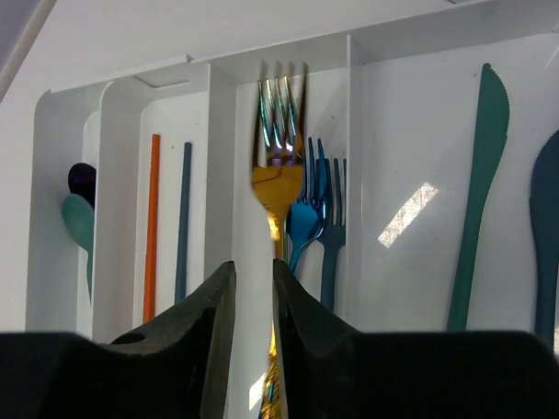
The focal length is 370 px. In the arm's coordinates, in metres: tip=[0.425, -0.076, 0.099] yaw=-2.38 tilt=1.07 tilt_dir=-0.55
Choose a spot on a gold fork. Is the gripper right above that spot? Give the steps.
Gold fork: at (276, 181)
Spot straight below the gripper: (308, 270)
Offset right in the picture ≈ -0.015 m
Offset up in the picture ≈ 0.052 m
Picture right, in the arm's axes = (cos(yaw), sin(yaw)) = (cos(-2.38), sin(-2.38)) = (-0.724, -0.690)
Picture up, in the arm's axes = (-sin(yaw), cos(yaw)) = (0.690, -0.724)
Move = offset right * picture right + offset up * picture up = -0.015 * (-0.724, -0.690) + 0.052 * (0.690, -0.724) = (0.047, -0.027) m
Target = tip + move = (0.425, -0.076) + (0.047, -0.027) = (0.472, -0.103) m
Distance to move = sqrt(0.047^2 + (-0.027)^2) = 0.054 m
Lined up (within 0.02 m)? 0.054 >= 0.02, so no
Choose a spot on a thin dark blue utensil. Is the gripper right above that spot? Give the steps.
Thin dark blue utensil: at (184, 211)
Spot straight below the gripper: (308, 270)
Offset right in the picture ≈ -0.084 m
Offset up in the picture ≈ 0.040 m
Picture right, in the arm's axes = (cos(yaw), sin(yaw)) = (cos(-2.38), sin(-2.38)) = (-0.724, -0.690)
Picture up, in the arm's axes = (-sin(yaw), cos(yaw)) = (0.690, -0.724)
Move = offset right * picture right + offset up * picture up = -0.084 * (-0.724, -0.690) + 0.040 * (0.690, -0.724) = (0.088, 0.029) m
Target = tip + move = (0.425, -0.076) + (0.088, 0.029) = (0.513, -0.047) m
Distance to move = sqrt(0.088^2 + 0.029^2) = 0.093 m
Lined up (within 0.02 m)? 0.093 >= 0.02, so no
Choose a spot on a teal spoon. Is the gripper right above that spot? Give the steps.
Teal spoon: at (77, 210)
Spot straight below the gripper: (308, 270)
Offset right in the picture ≈ -0.164 m
Offset up in the picture ≈ 0.044 m
Picture right, in the arm's axes = (cos(yaw), sin(yaw)) = (cos(-2.38), sin(-2.38)) = (-0.724, -0.690)
Picture up, in the arm's axes = (-sin(yaw), cos(yaw)) = (0.690, -0.724)
Move = offset right * picture right + offset up * picture up = -0.164 * (-0.724, -0.690) + 0.044 * (0.690, -0.724) = (0.149, 0.081) m
Target = tip + move = (0.425, -0.076) + (0.149, 0.081) = (0.574, 0.005) m
Distance to move = sqrt(0.149^2 + 0.081^2) = 0.170 m
Lined up (within 0.02 m)? 0.170 >= 0.02, so no
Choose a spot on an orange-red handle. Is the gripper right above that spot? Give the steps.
Orange-red handle: at (155, 155)
Spot straight below the gripper: (308, 270)
Offset right in the picture ≈ -0.107 m
Offset up in the picture ≈ 0.082 m
Picture right, in the arm's axes = (cos(yaw), sin(yaw)) = (cos(-2.38), sin(-2.38)) = (-0.724, -0.690)
Picture up, in the arm's axes = (-sin(yaw), cos(yaw)) = (0.690, -0.724)
Move = offset right * picture right + offset up * picture up = -0.107 * (-0.724, -0.690) + 0.082 * (0.690, -0.724) = (0.134, 0.014) m
Target = tip + move = (0.425, -0.076) + (0.134, 0.014) = (0.559, -0.062) m
Distance to move = sqrt(0.134^2 + 0.014^2) = 0.135 m
Lined up (within 0.02 m)? 0.135 >= 0.02, so no
